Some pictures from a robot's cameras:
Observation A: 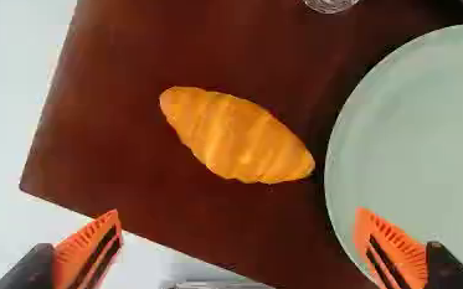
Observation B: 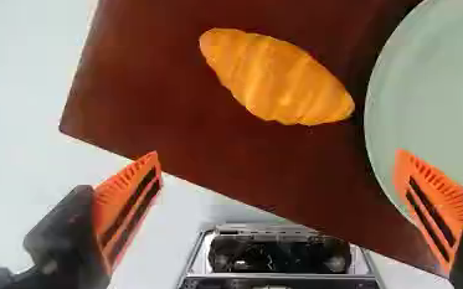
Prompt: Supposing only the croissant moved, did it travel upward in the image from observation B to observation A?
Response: No.

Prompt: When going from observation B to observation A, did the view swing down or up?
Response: Up.

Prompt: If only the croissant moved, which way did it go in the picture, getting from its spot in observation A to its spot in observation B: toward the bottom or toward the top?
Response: Toward the top.

